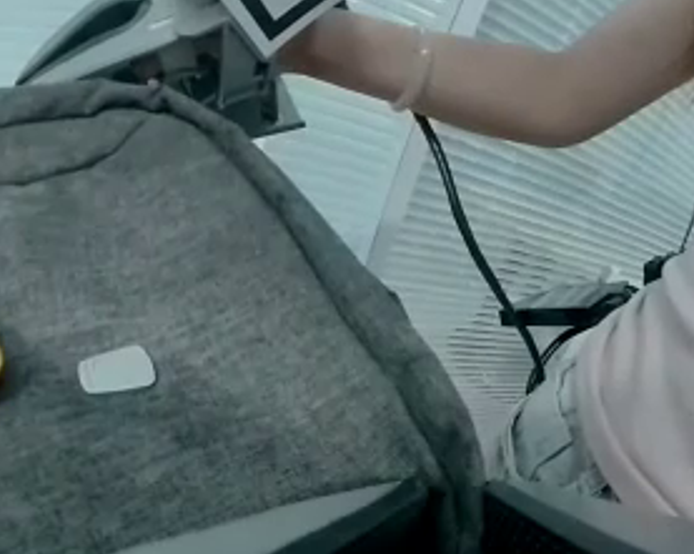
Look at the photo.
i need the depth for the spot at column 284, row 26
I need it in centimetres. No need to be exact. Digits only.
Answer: 18
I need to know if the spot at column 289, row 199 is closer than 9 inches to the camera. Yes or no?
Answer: Yes
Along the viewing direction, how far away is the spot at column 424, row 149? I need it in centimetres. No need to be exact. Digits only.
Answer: 55
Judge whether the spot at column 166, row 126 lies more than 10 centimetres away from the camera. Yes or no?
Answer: Yes
